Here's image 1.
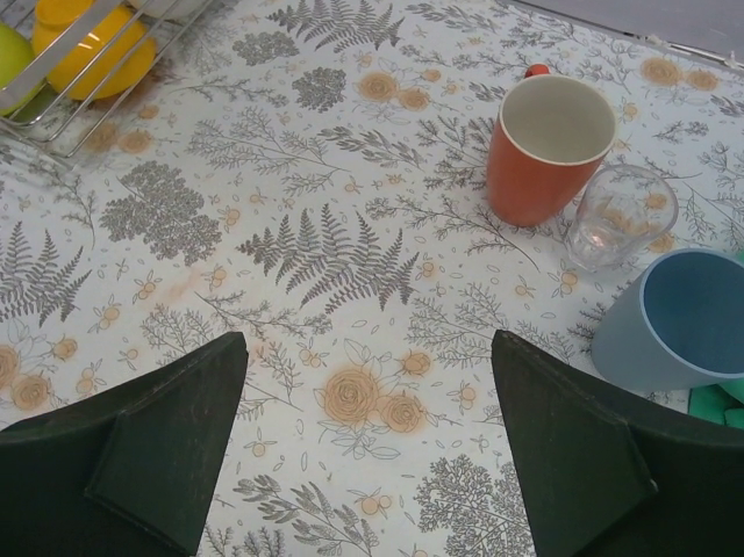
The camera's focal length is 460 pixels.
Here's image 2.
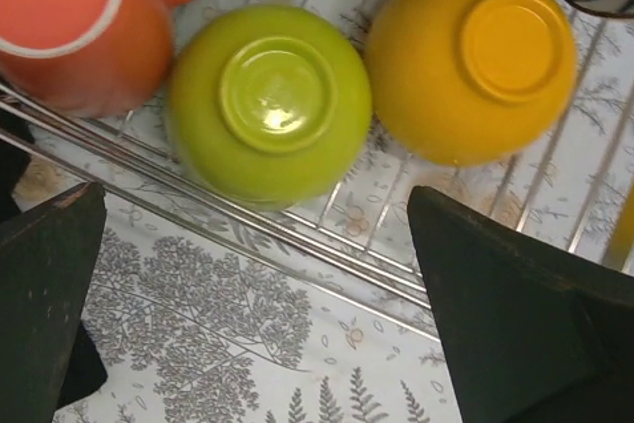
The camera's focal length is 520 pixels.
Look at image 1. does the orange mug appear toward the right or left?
right
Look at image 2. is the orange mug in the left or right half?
left
